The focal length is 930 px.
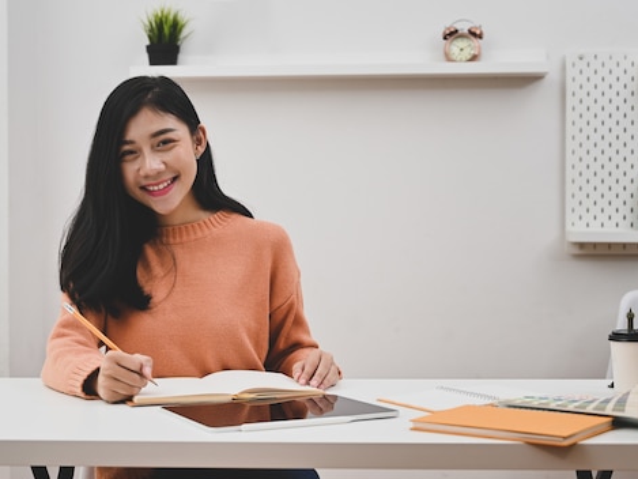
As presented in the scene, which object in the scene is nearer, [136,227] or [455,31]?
[136,227]

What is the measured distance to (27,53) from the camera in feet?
10.4

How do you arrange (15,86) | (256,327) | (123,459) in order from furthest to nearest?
1. (15,86)
2. (256,327)
3. (123,459)

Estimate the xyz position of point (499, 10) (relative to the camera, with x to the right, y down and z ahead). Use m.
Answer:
(0.62, -0.78, 3.16)

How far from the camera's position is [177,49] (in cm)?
316

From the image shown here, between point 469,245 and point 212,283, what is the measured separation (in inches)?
58.0

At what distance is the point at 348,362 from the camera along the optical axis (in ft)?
10.5

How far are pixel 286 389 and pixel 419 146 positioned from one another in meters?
1.80

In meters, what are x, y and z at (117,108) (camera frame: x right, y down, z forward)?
(-0.40, -0.26, 1.85)

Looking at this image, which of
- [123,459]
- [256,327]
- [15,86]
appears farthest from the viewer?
[15,86]

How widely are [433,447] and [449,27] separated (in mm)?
2144

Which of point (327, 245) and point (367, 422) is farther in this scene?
point (327, 245)

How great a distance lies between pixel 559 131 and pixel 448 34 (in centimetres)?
50

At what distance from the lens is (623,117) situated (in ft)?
10.3

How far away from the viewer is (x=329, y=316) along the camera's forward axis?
10.6 feet

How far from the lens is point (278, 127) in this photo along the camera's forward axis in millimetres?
3201

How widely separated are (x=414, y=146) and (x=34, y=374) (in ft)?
5.00

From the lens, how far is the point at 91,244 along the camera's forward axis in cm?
188

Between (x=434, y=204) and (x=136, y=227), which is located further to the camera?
(x=434, y=204)

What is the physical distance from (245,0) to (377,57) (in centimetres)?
50

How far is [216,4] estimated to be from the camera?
10.5 feet

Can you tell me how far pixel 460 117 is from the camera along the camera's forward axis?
10.4ft

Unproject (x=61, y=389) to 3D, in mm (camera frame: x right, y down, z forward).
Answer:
(-454, 266, 1636)
